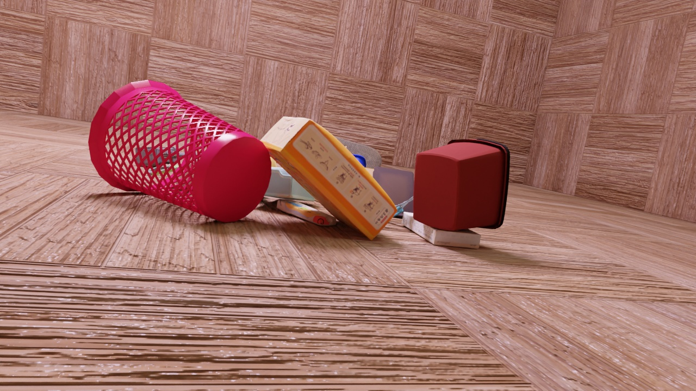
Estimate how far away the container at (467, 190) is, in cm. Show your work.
Opposite edges: (413, 185), (508, 185)
True size: about 15.7 cm
Apparent size = 508 - 413 = 95 px
Focal length: about 500 px
Depth = focal length * true size / apparent size = 500 * 15.7 / 95 = 82.6 cm
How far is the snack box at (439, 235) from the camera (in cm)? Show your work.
Opposite edges: (402, 222), (479, 245)
True size: about 13.8 cm
Apparent size = sqrt((479 - 402)^2 + (245 - 222)^2) = 80 px
Depth = focal length * true size / apparent size = 500 * 13.8 / 80 = 86.2 cm
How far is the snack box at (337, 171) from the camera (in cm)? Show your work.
Opposite edges: (276, 122), (385, 226)
True size: about 23.0 cm
Apparent size = sqrt((385 - 276)^2 + (226 - 122)^2) = 151 px
Depth = focal length * true size / apparent size = 500 * 23.0 / 151 = 76.2 cm
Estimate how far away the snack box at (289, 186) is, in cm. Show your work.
Opposite edges: (265, 193), (314, 200)
True size: about 9.2 cm
Apparent size = sqrt((314 - 265)^2 + (200 - 193)^2) = 49 px
Depth = focal length * true size / apparent size = 500 * 9.2 / 49 = 93.9 cm
